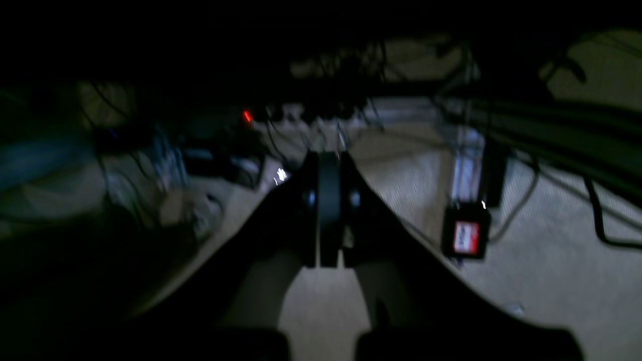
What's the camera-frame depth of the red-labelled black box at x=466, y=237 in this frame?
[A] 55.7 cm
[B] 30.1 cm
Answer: A
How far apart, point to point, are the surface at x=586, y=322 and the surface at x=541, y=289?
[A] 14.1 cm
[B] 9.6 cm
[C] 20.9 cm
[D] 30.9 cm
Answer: A
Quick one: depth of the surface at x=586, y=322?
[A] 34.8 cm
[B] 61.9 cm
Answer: B
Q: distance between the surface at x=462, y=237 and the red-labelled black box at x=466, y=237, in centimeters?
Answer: 0.9 cm
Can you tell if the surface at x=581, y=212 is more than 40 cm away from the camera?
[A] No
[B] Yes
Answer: B
